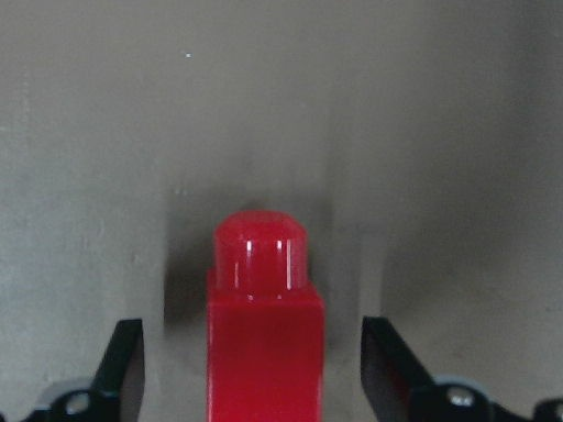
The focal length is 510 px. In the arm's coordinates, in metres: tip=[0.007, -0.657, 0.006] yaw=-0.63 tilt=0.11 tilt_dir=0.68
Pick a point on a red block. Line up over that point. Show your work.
Red block: pixel (266, 307)
Going straight down, the gripper lands at: (250, 342)
Error right in the image: about 0.001 m
Error up in the image: about 0.018 m
Image right, in the arm's axes = (cos(yaw), sin(yaw)) = (cos(-0.63), sin(-0.63)) = (0.808, -0.589)
Image up, in the arm's axes = (-sin(yaw), cos(yaw)) = (0.589, 0.808)
Move = error right * image right + error up * image up = 0.001 * (0.808, -0.589) + 0.018 * (0.589, 0.808) = (0.011, 0.014) m
Target = tip + move = (0.007, -0.657) + (0.011, 0.014) = (0.018, -0.643) m
Length of the move = sqrt(0.011^2 + 0.014^2) = 0.018 m
Lined up to begin with (within 0.02 m)? 0.018 < 0.02, so yes
